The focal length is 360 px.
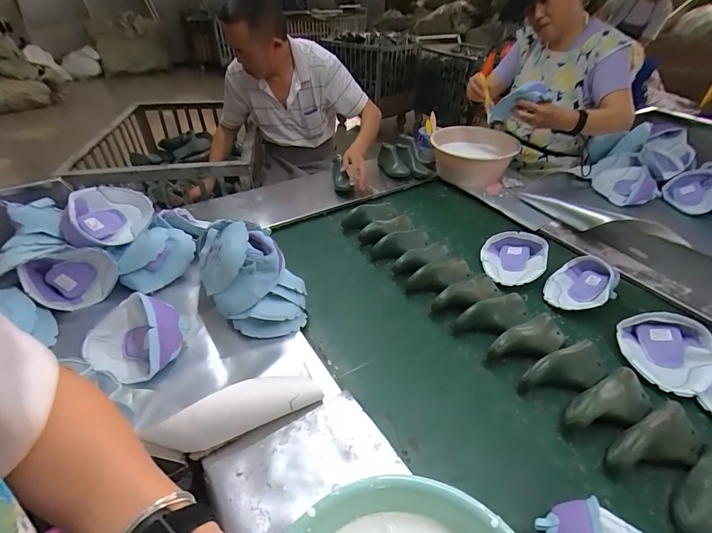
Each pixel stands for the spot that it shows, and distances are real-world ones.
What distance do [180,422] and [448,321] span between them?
0.552m

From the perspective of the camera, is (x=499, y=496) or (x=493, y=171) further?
(x=493, y=171)

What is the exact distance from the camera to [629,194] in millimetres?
1161

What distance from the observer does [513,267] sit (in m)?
0.961

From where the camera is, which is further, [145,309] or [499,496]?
[145,309]

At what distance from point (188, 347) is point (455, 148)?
1224 mm

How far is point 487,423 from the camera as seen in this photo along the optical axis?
62.0cm

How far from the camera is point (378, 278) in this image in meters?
0.921

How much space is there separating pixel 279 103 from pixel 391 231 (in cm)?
68.7

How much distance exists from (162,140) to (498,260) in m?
1.591

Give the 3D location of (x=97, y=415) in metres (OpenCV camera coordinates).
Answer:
(-0.223, 0.128, 0.306)

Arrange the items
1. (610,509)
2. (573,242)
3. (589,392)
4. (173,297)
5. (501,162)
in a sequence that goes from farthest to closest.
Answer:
(501,162) > (573,242) > (173,297) > (589,392) > (610,509)

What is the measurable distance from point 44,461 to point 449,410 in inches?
21.80

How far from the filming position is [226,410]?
526mm

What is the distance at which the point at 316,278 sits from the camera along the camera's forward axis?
89.2 centimetres

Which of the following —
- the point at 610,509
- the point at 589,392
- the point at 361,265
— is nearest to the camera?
the point at 610,509

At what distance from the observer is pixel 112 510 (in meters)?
0.259

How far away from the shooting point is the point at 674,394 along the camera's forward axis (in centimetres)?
65.9

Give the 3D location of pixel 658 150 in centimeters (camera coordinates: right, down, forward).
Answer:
(109.9, -42.1, 129.1)

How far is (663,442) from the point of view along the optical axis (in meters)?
0.547

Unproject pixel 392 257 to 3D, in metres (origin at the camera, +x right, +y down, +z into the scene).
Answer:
(0.100, -0.024, 0.964)

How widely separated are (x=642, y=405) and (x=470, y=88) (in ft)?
3.549
